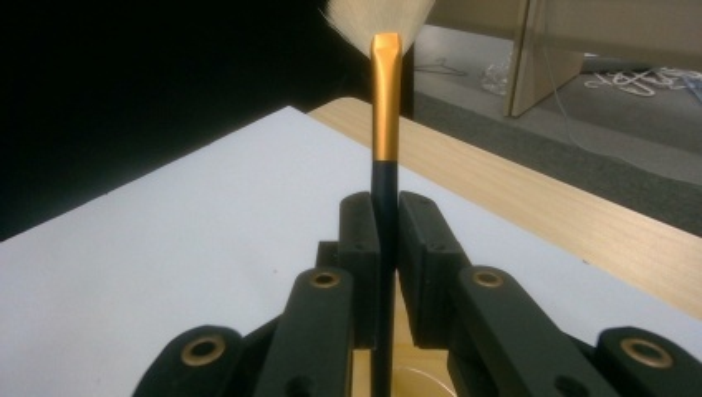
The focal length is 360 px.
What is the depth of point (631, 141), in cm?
142.7
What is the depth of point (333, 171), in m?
0.376
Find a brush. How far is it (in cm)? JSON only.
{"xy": [378, 23], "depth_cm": 8.7}
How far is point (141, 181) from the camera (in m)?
0.409
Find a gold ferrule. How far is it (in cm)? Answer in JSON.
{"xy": [386, 47], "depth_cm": 8.5}
